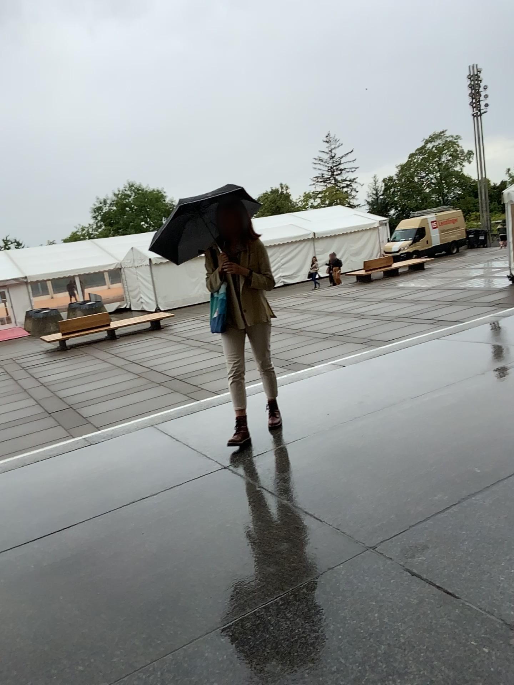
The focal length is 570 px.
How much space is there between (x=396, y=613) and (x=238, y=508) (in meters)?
1.21

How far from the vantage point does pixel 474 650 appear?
1.86m

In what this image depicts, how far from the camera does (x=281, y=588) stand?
2.34 metres

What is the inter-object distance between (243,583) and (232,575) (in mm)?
89

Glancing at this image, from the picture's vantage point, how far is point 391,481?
314 centimetres

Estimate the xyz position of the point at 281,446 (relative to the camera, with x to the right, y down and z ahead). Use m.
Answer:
(0.14, 0.65, 3.48)

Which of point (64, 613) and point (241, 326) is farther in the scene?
point (241, 326)

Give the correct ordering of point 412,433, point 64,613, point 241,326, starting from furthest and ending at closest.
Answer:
point 241,326
point 412,433
point 64,613

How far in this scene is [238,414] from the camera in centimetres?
373

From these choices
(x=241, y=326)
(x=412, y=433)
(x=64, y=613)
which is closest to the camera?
(x=64, y=613)

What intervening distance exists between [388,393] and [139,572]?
2.75 m

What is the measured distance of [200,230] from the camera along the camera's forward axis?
13.8 ft

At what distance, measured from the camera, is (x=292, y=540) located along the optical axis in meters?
2.70

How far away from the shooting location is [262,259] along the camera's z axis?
13.4 feet

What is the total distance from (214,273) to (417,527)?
7.44 feet

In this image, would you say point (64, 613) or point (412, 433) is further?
point (412, 433)

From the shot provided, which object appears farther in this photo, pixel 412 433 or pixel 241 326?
pixel 241 326

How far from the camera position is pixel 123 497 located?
3.48 metres

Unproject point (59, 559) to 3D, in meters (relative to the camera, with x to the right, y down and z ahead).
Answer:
(-1.00, 1.10, 2.85)

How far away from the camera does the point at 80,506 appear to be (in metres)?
3.46

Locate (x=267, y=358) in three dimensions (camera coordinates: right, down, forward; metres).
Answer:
(0.07, 0.13, 4.19)

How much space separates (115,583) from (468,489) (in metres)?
1.79

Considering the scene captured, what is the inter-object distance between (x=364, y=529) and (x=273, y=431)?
1004mm
